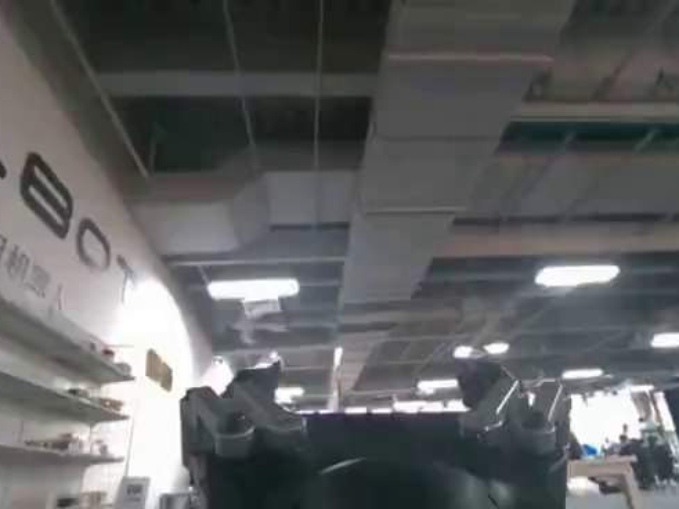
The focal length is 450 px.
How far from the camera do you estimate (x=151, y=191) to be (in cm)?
395.5

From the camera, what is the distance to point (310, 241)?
474.4cm

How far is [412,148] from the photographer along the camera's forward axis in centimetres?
337.6

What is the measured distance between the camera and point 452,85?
2.898 m

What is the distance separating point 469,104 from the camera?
9.957 ft

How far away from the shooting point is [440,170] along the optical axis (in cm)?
357.8

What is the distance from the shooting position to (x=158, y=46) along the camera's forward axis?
3192mm

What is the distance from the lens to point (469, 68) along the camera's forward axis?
278.8cm
